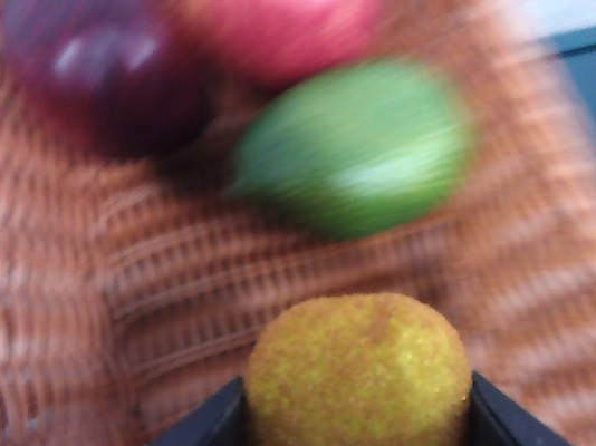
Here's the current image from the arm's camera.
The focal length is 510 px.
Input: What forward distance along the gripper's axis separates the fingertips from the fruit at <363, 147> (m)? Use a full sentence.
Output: The axial distance from the jaws to the fruit at <363, 147> is 0.057 m.
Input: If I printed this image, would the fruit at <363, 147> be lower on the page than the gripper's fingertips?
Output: No.
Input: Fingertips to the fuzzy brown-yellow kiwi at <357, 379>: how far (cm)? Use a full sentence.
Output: Right now, the fuzzy brown-yellow kiwi at <357, 379> is 2.7 cm from the gripper tips.
